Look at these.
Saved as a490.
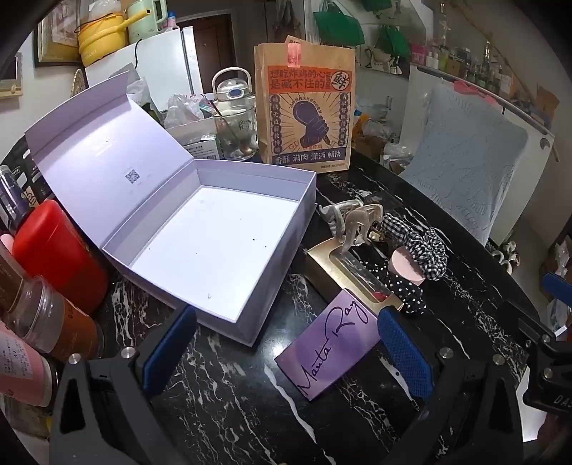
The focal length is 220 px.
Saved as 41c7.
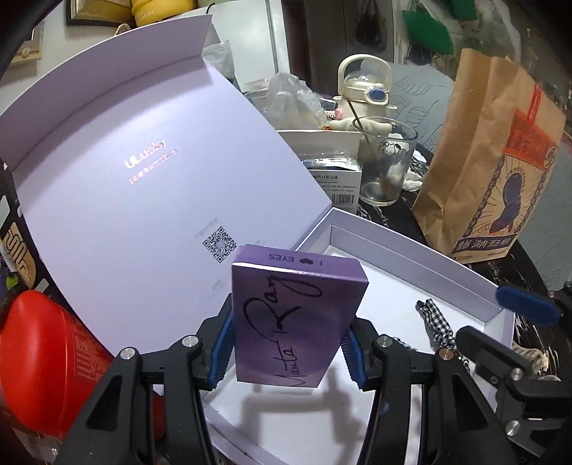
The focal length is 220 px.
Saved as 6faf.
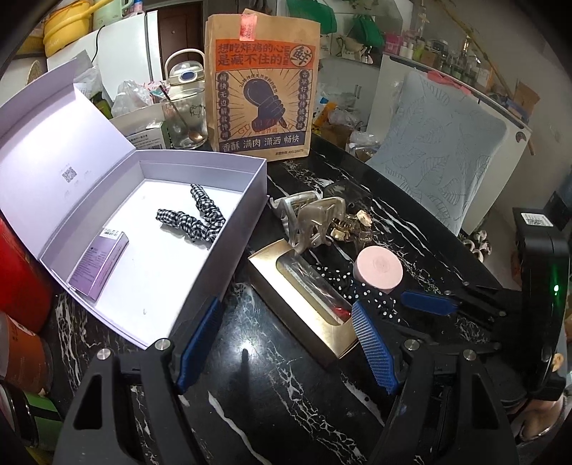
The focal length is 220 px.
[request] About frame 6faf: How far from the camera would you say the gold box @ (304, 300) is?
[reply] 14.8 centimeters.
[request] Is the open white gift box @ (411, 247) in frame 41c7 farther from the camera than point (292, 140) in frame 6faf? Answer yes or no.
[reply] No.
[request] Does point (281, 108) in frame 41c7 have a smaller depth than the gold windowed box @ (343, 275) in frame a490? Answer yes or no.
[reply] No.
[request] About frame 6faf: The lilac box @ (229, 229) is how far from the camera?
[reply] 17.8 centimeters.
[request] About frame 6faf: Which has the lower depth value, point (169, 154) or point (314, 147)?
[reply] Point (169, 154).
